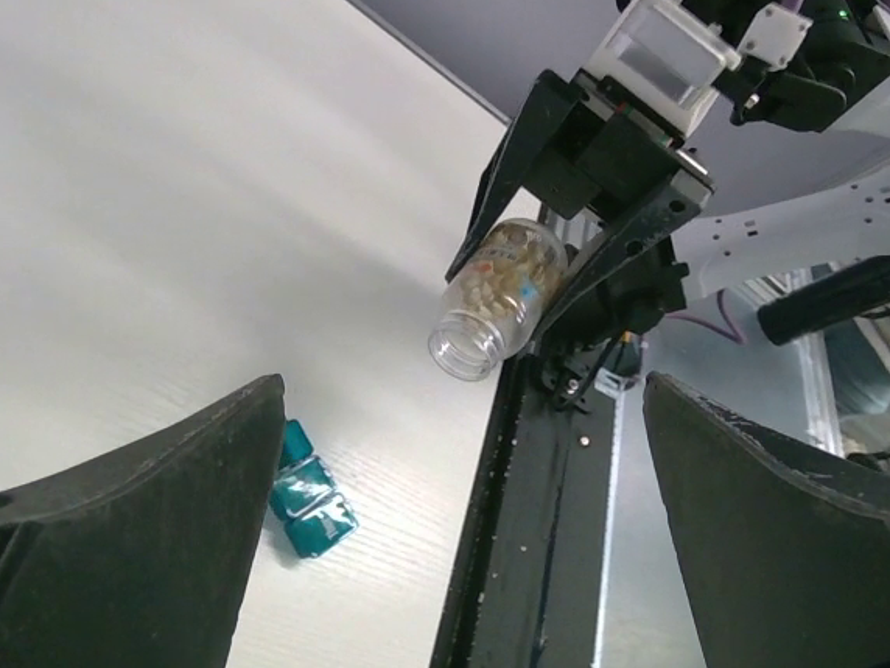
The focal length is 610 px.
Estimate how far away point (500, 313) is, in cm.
30.3
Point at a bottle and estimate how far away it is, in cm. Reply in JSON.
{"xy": [495, 301], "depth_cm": 30.4}
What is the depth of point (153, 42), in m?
0.501
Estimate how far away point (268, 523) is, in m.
0.400
